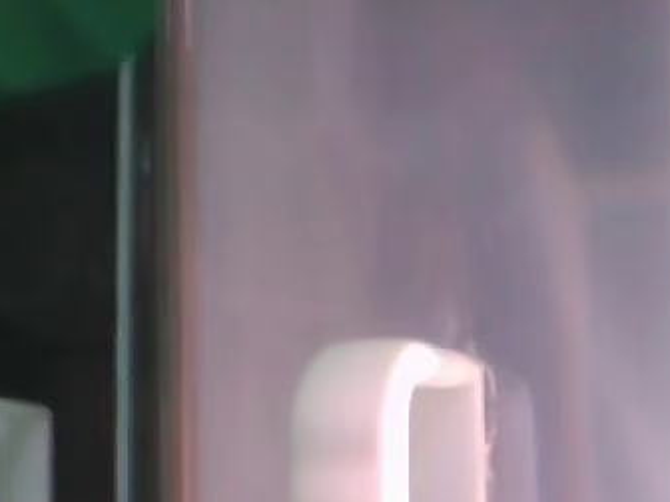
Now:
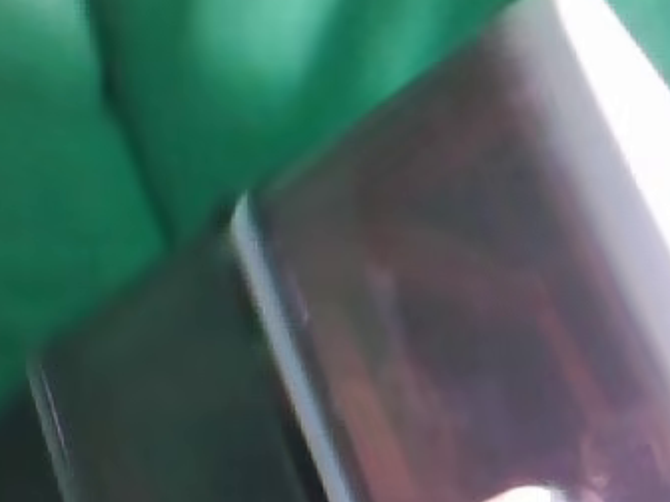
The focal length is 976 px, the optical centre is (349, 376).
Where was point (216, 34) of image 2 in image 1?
out of view
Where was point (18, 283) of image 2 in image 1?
[99, 8]
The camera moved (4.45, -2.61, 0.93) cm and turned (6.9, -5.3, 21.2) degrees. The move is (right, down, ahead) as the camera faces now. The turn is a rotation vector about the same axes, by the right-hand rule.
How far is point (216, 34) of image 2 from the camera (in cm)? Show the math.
Same point in image 1: out of view, so can't triangulate
Depth ≈ 61.8 cm
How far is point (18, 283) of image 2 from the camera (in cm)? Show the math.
Same point in image 1: (99, 8)
Lens distortion: small
With the camera's turn undone = (99, 8) rotated by (-6.9, 5.3, -21.2) degrees = (109, 233)
Parallax in x = 109 - 18 = 91 px
Pixels from centre = 109 - 349 = -240 px
Depth = (focal length × move right - pixels from centre × move ahead) / parallax = (976 × 4.45 - (-240) × 0.93) / 91 = (4343.2 - (-223.2)) / 91 = 4566.4 / 91 = 50.2 cm
